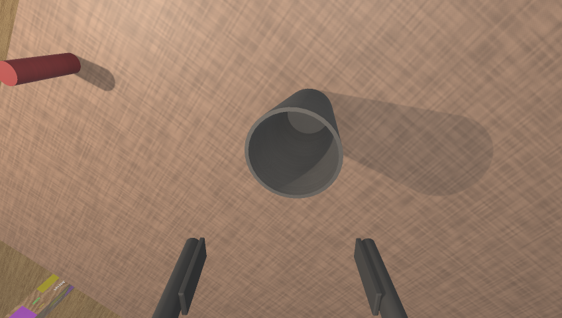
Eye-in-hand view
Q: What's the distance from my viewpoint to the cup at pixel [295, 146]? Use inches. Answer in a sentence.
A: In this image, the depth of the cup at pixel [295, 146] is roughly 11.6 in.
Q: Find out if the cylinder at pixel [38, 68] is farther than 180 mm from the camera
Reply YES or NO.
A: YES
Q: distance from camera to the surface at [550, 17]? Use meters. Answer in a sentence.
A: The estimated depth of the surface at [550, 17] from the camera is 0.245 m.
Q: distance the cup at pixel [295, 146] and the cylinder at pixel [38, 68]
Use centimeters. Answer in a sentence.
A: A string stretched from the cup at pixel [295, 146] to the cylinder at pixel [38, 68] would measure 26.7 cm.
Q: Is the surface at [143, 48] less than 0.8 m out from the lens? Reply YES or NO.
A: YES
